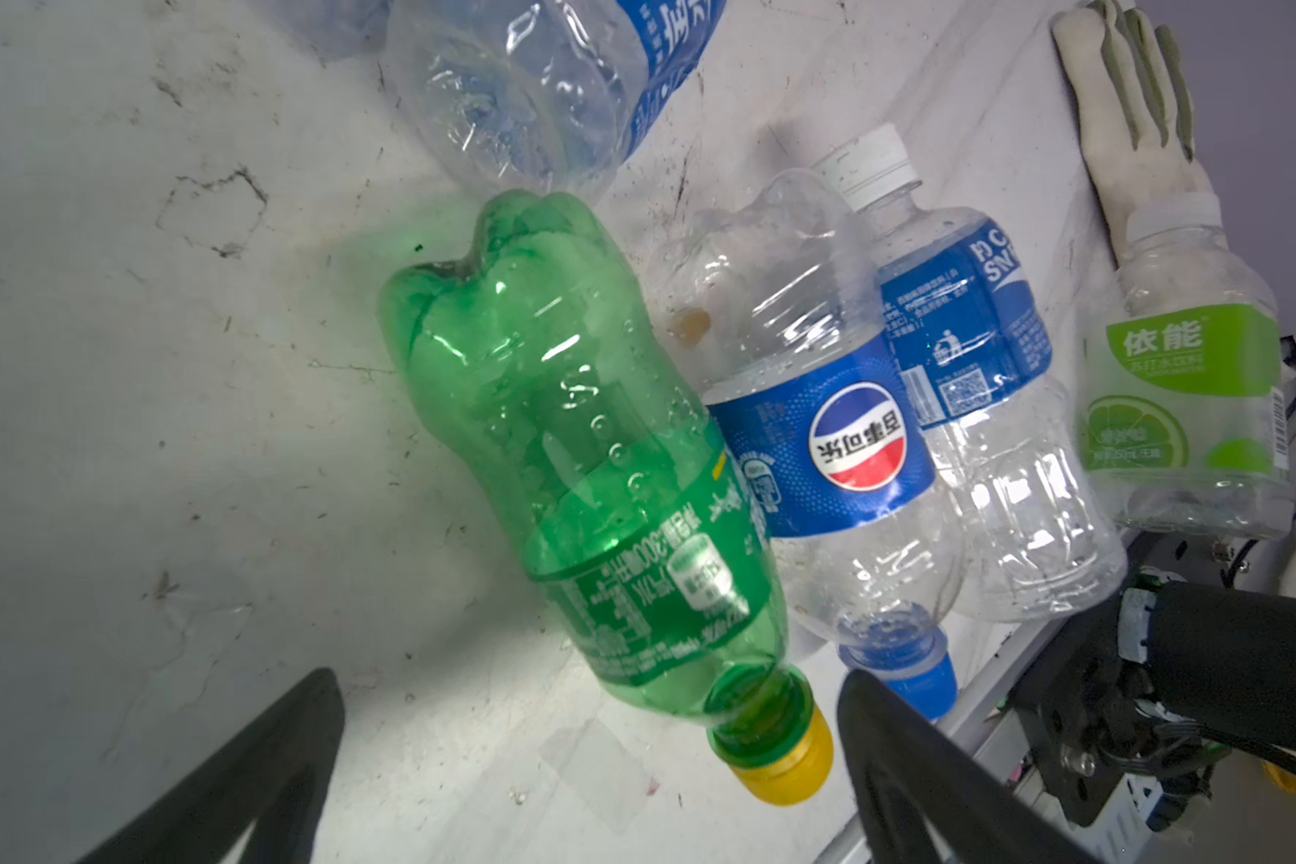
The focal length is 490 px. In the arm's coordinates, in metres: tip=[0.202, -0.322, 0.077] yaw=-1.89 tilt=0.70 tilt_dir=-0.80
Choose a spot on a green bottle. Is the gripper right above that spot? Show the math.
Green bottle: pixel (546, 385)
Spot straight below the gripper: (518, 627)
Gap right in the picture ≈ -0.009 m, after correcting for the viewing angle (in raw pixels, the point is right of the landing spot)
Gap up in the picture ≈ 0.058 m
Picture right, in the arm's axes = (cos(yaw), sin(yaw)) = (cos(-1.89), sin(-1.89)) = (-0.314, -0.949)
Picture up, in the arm's axes = (-sin(yaw), cos(yaw)) = (0.949, -0.314)
Move = gap right × picture right + gap up × picture up = -0.009 × (-0.314, -0.949) + 0.058 × (0.949, -0.314) = (0.058, -0.010) m
Target = tip + move = (0.202, -0.322) + (0.058, -0.010) = (0.260, -0.332) m
Length of the move = √(0.058² + (-0.010)²) = 0.059 m
Lined up (within 0.02 m)? 0.059 ≥ 0.02, so no
